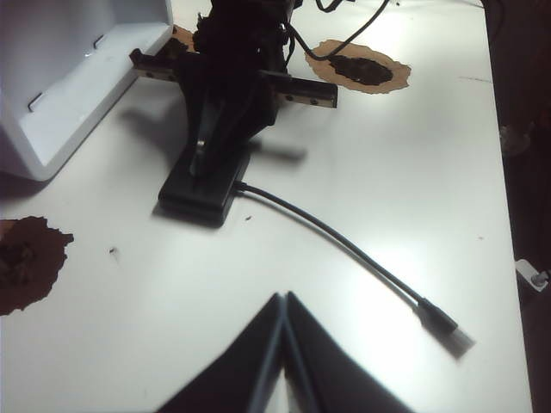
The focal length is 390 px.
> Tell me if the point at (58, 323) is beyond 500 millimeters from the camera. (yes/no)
No
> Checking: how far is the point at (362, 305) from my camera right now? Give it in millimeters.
262 millimeters
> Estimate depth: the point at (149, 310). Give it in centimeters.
26.0 centimeters
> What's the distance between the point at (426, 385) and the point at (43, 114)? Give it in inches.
14.1 inches
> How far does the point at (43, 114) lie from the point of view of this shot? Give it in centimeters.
33.3 centimeters
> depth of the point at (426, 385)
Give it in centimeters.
23.6 centimeters
